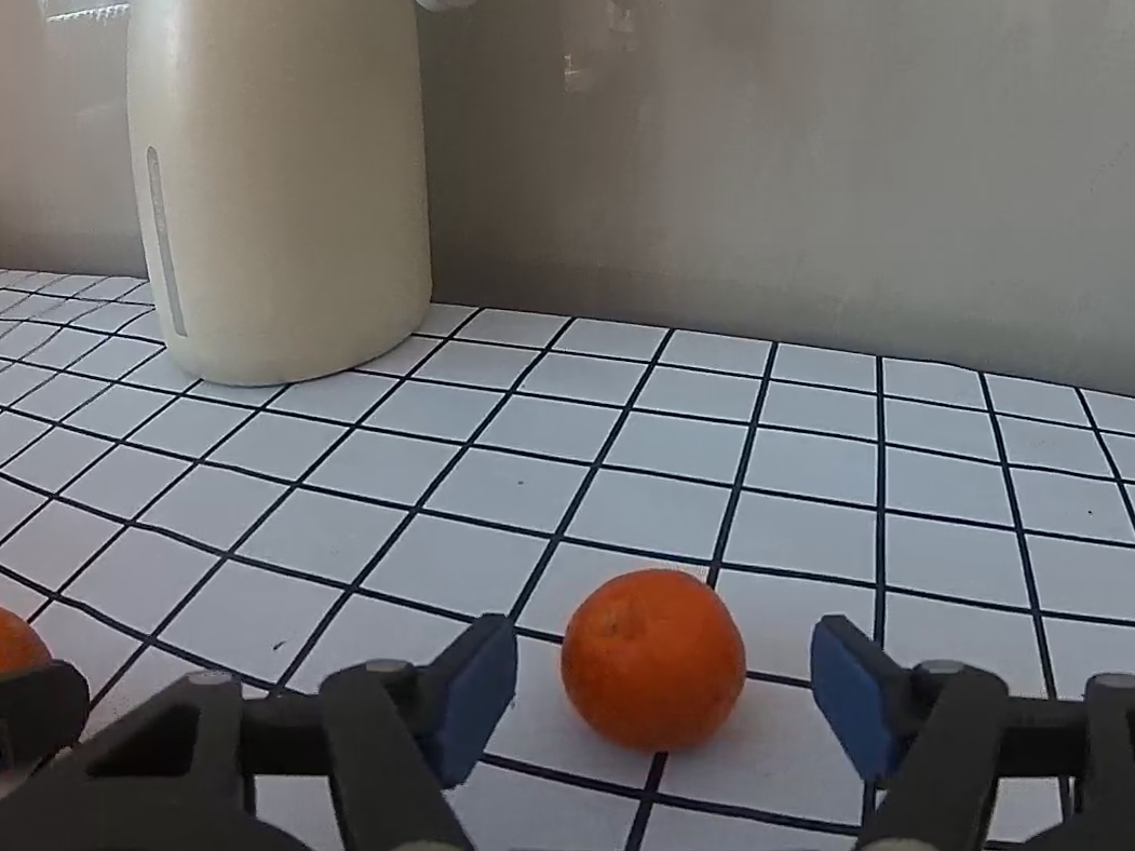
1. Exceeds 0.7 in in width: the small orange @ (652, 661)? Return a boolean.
True
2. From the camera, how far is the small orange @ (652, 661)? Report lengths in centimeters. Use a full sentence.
Seen from the camera, the small orange @ (652, 661) lies at a depth of 15.5 cm.
